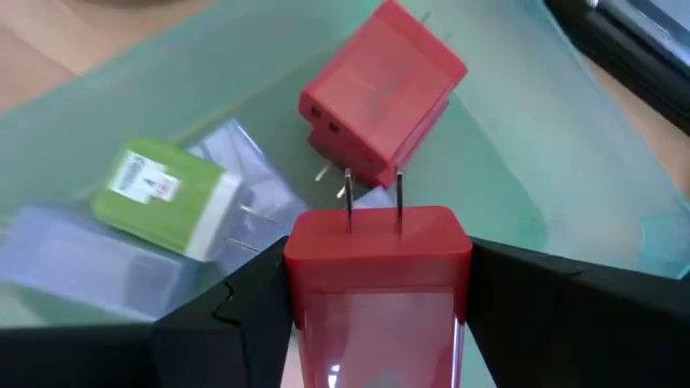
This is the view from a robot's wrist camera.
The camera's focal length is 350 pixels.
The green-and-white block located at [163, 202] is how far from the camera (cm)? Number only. 11.1
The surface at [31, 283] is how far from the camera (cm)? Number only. 11.6
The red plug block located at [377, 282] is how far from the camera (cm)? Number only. 8.3
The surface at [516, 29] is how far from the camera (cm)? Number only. 22.0
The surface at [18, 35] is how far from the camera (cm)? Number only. 16.7
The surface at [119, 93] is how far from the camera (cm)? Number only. 17.2
